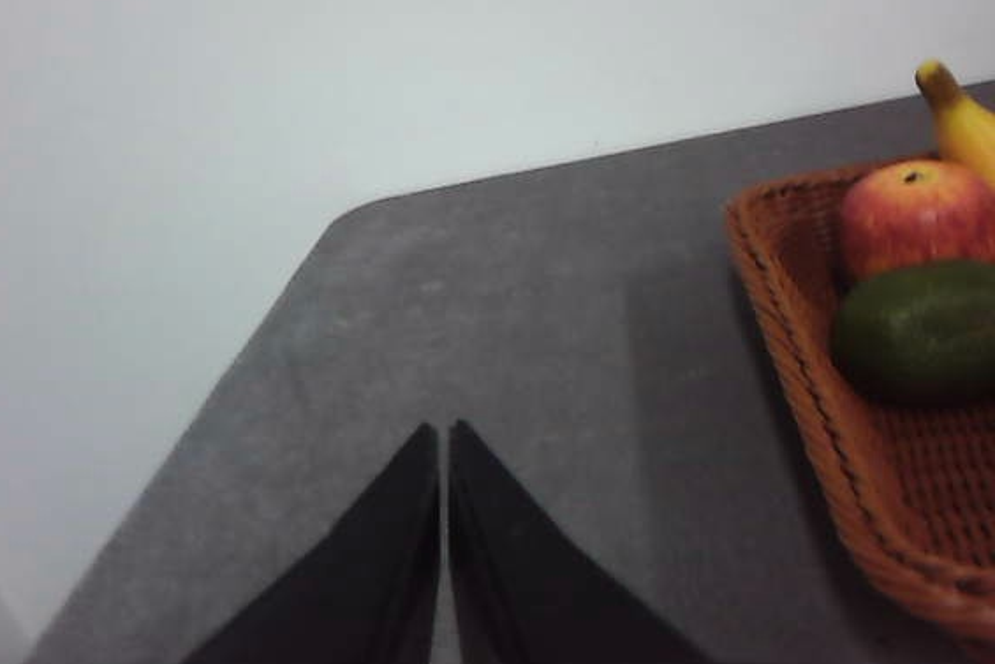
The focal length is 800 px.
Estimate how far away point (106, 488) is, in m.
0.97
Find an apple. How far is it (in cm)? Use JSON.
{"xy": [918, 210], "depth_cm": 35.5}
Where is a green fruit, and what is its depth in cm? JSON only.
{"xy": [914, 328], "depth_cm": 31.1}
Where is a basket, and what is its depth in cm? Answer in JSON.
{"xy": [907, 474], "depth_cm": 30.3}
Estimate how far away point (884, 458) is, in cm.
30.5
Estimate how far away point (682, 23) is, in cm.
68.8
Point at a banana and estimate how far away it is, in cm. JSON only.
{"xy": [965, 122], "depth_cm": 38.4}
